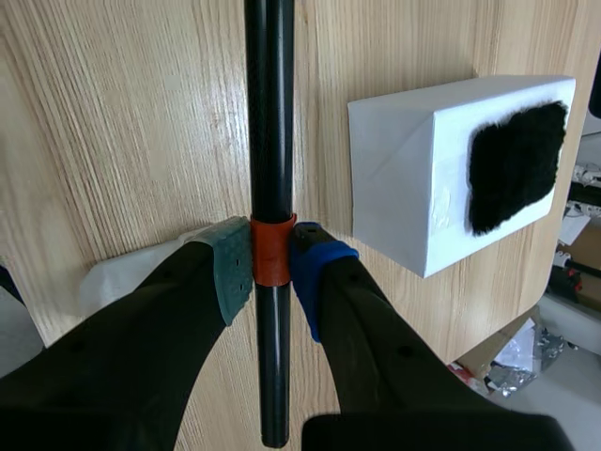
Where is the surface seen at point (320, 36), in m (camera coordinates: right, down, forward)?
(0.009, -0.123, 0.239)

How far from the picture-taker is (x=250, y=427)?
333 mm

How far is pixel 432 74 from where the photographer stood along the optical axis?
299mm

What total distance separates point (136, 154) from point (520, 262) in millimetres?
495

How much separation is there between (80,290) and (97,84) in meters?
0.118

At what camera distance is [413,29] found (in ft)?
0.901

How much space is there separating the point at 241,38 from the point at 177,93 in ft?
0.167

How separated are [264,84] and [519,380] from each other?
2627 mm

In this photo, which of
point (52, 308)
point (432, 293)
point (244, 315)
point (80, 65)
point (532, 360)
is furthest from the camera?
point (532, 360)

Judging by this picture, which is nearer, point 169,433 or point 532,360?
point 169,433

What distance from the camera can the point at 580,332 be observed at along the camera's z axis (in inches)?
79.58

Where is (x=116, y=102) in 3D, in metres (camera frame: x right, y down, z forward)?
(-0.101, -0.064, 0.194)

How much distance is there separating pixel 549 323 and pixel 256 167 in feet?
8.533

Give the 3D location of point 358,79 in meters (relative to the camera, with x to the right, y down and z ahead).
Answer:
(0.037, -0.104, 0.265)

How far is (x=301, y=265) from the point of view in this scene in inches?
4.15

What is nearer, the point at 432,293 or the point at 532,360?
the point at 432,293

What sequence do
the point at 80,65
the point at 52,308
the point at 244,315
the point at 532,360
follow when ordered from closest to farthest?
the point at 80,65, the point at 52,308, the point at 244,315, the point at 532,360

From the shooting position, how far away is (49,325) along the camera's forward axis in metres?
0.214

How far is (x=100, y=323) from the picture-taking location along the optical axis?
68mm

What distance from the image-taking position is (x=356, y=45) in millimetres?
255

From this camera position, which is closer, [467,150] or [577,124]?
[467,150]

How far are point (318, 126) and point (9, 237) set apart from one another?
0.195m

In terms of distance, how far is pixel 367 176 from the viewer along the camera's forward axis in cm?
26.7
